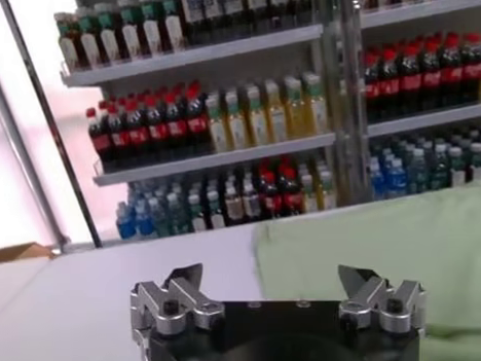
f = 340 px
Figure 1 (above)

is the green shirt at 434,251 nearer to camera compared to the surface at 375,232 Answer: Yes
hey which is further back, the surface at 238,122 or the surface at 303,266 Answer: That's the surface at 238,122.
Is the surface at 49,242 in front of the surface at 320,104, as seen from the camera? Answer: No
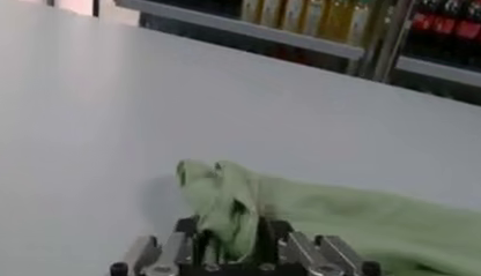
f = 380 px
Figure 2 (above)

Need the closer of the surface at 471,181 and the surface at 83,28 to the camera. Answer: The surface at 471,181 is nearer the lens.
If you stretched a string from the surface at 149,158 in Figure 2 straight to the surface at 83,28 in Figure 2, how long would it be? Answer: About 0.378m, straight-line.
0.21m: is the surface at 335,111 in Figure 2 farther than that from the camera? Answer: Yes
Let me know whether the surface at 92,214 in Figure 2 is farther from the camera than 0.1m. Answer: Yes
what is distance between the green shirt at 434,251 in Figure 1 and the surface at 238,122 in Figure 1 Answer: It's about 0.878m.
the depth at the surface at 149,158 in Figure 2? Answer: Estimated at 0.299m.
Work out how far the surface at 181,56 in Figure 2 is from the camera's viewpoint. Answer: 0.551m from the camera.
